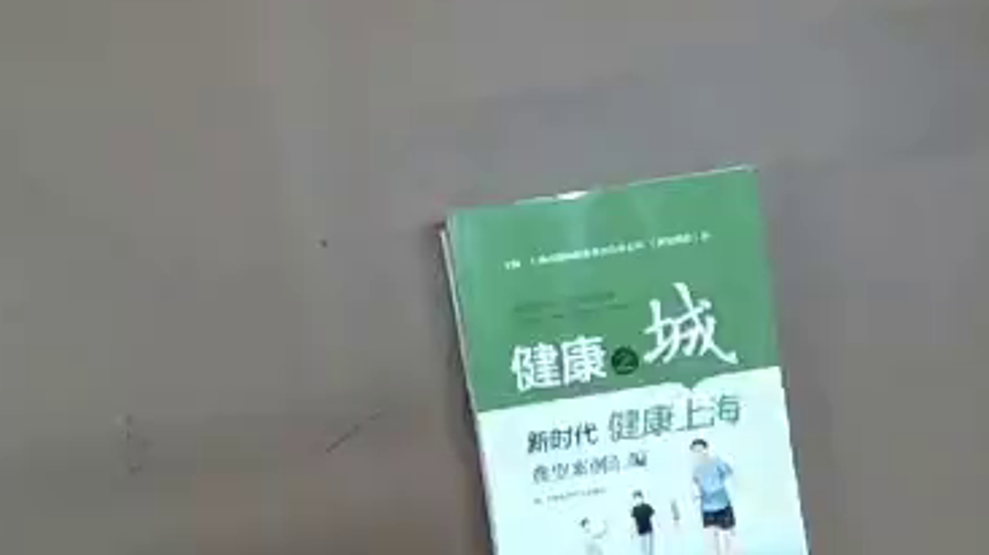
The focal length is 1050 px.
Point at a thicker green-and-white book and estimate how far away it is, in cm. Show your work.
Location: (629, 397)
Edges: (475, 423), (782, 378)
Size in the image = sqrt((782 - 475)**2 + (423 - 378)**2) = 310 px
Physical size ~ 17.4 cm
Distance from the camera = focal length * physical size / size in the image = 1050 * 17.4 / 310 = 58.9 cm
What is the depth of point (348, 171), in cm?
61.9
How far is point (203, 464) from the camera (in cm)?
62.0
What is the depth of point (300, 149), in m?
0.618
